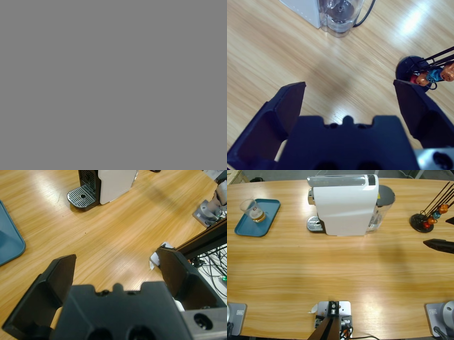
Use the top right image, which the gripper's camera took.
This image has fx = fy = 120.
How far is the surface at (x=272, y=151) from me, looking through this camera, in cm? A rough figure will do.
I'd say 8 cm.
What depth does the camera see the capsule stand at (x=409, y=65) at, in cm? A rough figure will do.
About 32 cm from the camera.
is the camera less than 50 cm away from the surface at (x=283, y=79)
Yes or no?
Yes
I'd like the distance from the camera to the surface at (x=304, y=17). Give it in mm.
About 305 mm from the camera.
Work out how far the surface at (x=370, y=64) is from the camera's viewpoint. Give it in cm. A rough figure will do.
It's 32 cm away.
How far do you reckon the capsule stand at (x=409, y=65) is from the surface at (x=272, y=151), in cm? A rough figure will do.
Somewhere around 35 cm.
